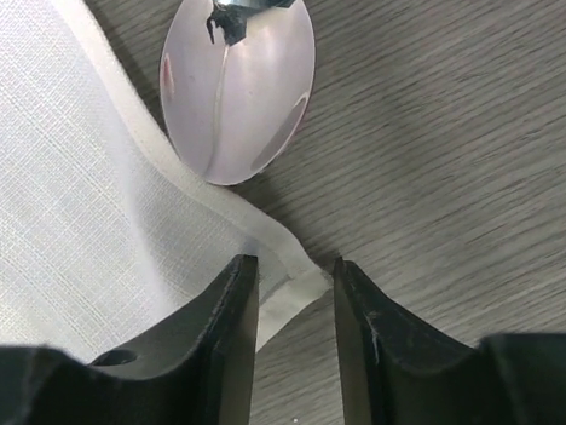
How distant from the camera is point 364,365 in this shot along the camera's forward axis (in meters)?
0.09

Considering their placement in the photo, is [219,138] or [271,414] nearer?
[219,138]

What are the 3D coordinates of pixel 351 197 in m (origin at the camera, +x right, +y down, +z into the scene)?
(0.022, -0.005, 0.149)

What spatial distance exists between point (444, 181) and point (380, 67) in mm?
41

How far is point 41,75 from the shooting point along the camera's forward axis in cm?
14.3

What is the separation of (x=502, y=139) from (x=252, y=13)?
86 millimetres

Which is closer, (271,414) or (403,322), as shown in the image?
(403,322)

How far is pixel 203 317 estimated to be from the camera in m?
0.10

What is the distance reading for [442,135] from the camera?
145 millimetres

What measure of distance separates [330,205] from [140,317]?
72 millimetres

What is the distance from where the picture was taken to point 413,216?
0.493ft

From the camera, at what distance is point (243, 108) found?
4.52 inches

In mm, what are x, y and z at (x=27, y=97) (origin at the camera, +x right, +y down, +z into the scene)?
(-76, -34, 144)

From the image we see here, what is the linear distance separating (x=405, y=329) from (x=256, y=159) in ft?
0.19

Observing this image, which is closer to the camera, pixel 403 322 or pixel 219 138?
pixel 403 322

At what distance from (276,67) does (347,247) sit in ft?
0.21

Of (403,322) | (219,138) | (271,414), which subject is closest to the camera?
(403,322)

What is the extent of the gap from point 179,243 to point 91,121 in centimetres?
4.5

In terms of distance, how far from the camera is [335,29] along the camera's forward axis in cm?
14.0

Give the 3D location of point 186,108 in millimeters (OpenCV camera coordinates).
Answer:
(-24, -26, 120)

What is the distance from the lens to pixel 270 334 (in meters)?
0.16

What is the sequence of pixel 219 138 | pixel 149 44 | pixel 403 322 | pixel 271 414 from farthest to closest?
pixel 271 414 → pixel 149 44 → pixel 219 138 → pixel 403 322

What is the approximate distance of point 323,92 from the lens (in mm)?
144
